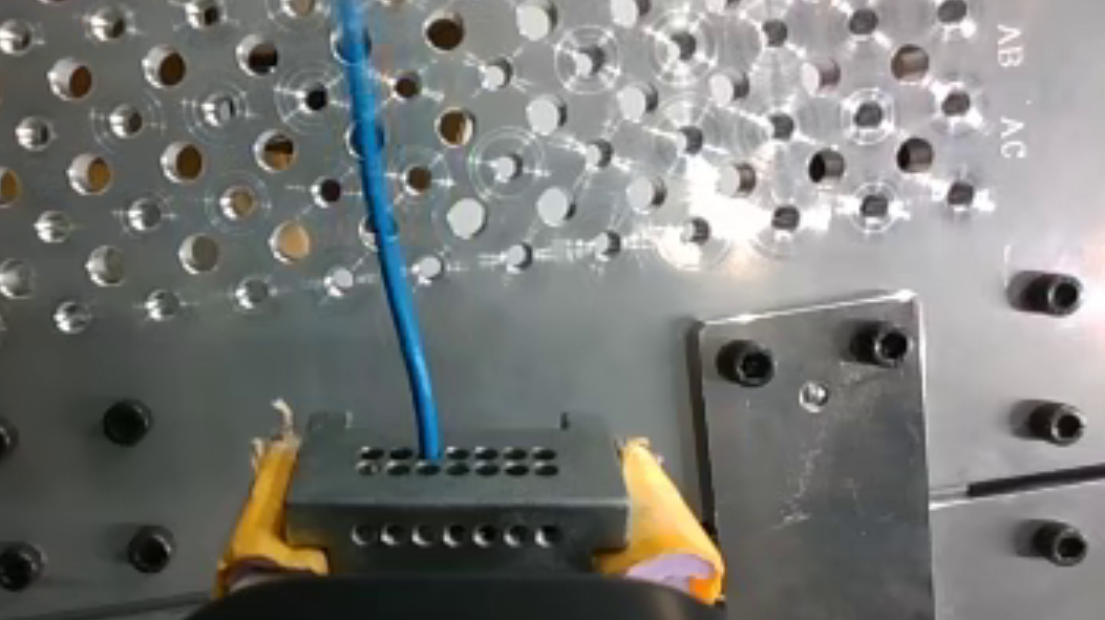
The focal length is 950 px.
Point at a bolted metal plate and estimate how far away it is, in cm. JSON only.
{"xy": [813, 435], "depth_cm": 21.8}
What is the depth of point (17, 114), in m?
0.203
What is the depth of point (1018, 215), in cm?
21.6
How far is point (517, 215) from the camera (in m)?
0.211
